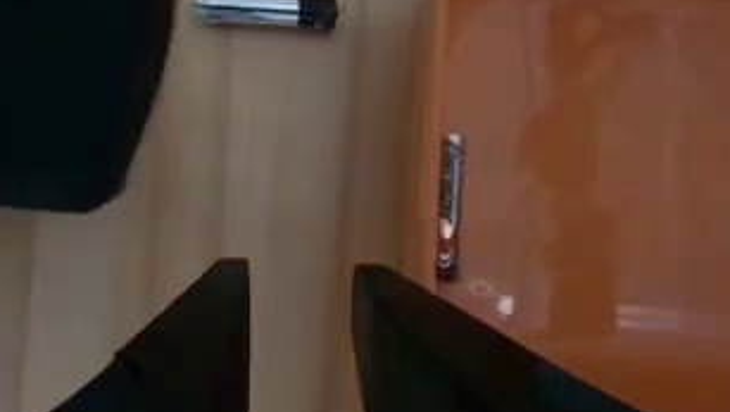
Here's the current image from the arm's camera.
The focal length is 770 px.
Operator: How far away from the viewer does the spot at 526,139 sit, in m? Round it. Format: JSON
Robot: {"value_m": 0.24}
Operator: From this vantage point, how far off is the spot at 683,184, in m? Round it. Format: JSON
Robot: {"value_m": 0.25}
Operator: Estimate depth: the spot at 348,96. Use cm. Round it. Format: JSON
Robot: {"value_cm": 24}
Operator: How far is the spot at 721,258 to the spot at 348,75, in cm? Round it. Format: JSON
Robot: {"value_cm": 12}
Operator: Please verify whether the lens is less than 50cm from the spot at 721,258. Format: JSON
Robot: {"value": true}
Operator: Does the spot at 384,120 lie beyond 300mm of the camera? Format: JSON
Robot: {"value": false}
